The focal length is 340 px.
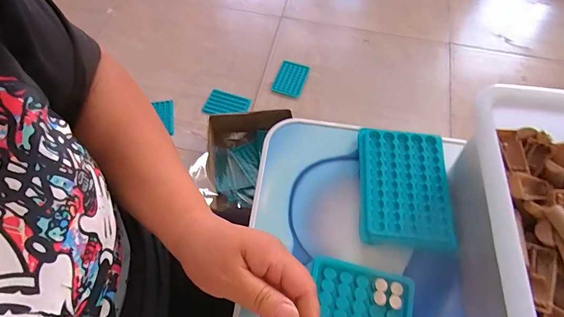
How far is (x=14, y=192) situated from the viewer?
0.635 ft

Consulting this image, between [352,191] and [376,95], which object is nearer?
[352,191]

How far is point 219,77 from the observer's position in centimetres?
108.2

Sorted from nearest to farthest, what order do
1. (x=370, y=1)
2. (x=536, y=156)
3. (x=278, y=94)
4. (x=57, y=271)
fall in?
(x=57, y=271) → (x=536, y=156) → (x=278, y=94) → (x=370, y=1)

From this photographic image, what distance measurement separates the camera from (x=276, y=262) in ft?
0.846

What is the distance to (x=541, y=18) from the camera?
1.344m

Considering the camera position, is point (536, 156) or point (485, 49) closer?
point (536, 156)

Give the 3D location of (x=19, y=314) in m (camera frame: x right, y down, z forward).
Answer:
(-0.147, 0.088, 0.193)

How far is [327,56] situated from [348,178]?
874 mm

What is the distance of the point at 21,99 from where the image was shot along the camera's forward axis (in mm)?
196

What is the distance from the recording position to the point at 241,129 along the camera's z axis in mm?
936

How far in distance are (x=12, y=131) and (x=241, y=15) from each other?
1.149m

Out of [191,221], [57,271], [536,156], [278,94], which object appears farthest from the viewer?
[278,94]

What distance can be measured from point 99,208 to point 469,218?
337 mm

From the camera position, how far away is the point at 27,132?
0.645 feet

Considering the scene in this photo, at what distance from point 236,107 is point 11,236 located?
2.923 feet

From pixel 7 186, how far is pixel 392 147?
0.336 metres

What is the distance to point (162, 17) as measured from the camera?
1280 mm

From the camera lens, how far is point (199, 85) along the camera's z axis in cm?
109.8

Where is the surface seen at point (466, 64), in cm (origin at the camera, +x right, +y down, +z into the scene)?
(66.1, -33.7, 123.3)

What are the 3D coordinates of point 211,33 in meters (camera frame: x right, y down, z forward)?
(-0.249, -0.437, 1.209)

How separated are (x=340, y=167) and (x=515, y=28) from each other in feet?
4.236

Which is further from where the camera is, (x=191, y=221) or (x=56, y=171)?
(x=191, y=221)
